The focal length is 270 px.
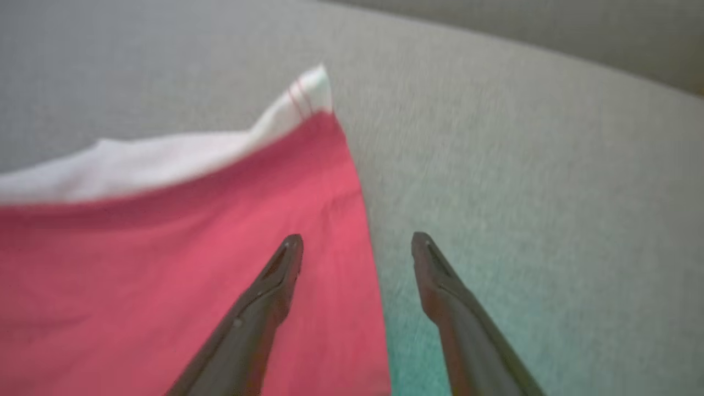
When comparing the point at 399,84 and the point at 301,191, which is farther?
the point at 399,84

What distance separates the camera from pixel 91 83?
0.712ft

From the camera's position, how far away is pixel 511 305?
0.416 ft

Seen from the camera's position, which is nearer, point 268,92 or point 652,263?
point 652,263

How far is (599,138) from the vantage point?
0.536ft

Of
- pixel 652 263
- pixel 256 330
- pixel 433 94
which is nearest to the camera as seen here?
pixel 256 330

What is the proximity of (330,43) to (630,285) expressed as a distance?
247 millimetres

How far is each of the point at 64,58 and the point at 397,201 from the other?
0.342m

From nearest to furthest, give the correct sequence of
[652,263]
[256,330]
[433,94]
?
[256,330], [652,263], [433,94]

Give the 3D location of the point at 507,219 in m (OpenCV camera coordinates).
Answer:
(0.082, -0.001, 0.143)

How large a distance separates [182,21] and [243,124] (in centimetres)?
15.8

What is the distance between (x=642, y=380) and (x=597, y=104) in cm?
16.5

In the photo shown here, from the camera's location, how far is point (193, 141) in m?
0.177

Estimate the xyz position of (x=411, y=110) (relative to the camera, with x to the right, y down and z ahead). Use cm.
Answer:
(3.9, -7.2, 17.9)

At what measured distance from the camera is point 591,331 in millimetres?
121

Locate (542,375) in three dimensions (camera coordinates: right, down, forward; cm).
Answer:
(8.3, 6.8, 11.5)

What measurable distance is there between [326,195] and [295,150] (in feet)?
0.128

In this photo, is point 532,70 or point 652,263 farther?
point 532,70

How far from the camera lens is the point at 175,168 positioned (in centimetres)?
16.5

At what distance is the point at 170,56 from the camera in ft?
0.729

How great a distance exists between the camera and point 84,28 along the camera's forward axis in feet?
0.853

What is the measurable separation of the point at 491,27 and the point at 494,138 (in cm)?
21.3

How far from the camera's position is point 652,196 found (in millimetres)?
146
